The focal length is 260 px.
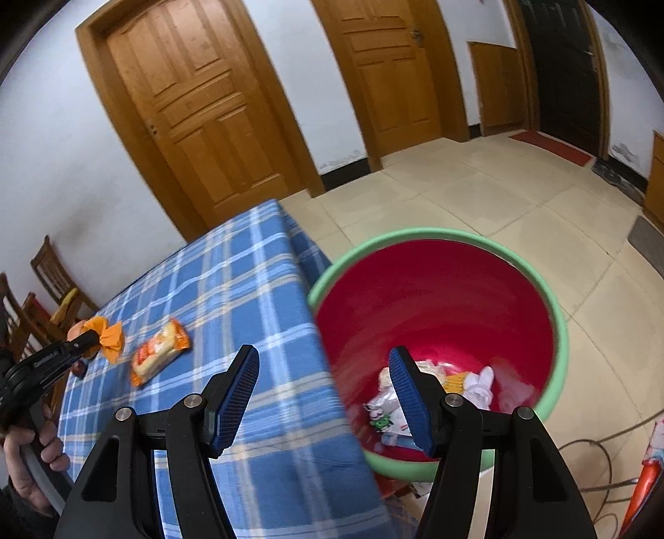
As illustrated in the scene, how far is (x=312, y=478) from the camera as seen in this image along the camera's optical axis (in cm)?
12.3

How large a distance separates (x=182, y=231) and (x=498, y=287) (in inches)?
66.34

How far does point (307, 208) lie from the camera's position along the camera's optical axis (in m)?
1.543

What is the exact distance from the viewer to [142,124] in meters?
1.071

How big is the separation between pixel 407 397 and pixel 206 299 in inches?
10.15

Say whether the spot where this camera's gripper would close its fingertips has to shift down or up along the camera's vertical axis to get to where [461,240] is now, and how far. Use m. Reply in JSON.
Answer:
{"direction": "up", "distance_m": 0.082}

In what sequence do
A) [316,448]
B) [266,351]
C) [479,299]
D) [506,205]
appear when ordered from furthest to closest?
1. [506,205]
2. [479,299]
3. [266,351]
4. [316,448]

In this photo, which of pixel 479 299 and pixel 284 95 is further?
pixel 284 95

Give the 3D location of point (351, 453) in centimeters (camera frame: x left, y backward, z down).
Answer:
(-1.5, -12.9, 10.1)

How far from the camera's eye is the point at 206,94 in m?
1.135

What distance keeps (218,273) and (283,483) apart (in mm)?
252

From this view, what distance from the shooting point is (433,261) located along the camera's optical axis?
0.274 meters

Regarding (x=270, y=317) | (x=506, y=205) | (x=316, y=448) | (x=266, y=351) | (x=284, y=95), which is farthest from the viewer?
(x=284, y=95)

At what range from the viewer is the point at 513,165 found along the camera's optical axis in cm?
123.2

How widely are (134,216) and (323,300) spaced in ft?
5.334

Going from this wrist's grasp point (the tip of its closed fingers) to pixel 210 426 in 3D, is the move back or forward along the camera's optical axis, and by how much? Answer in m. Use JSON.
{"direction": "back", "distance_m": 0.064}

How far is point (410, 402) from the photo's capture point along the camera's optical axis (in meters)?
0.084

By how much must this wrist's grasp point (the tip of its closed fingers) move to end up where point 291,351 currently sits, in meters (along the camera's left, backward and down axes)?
(0.028, -0.063, 0.016)

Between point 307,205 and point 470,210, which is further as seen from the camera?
point 307,205

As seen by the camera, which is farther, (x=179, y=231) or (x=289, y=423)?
(x=179, y=231)

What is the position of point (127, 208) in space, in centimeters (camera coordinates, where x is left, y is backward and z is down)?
(124.4, -119.4, -47.4)

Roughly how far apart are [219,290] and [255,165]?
1551 mm

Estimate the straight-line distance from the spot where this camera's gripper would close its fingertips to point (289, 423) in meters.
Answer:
0.067

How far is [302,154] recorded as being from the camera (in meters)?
1.408

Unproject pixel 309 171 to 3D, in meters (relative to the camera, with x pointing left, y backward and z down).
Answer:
(0.108, -1.488, -0.701)

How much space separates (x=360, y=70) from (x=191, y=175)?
53.31 inches

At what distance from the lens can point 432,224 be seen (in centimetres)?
108.3
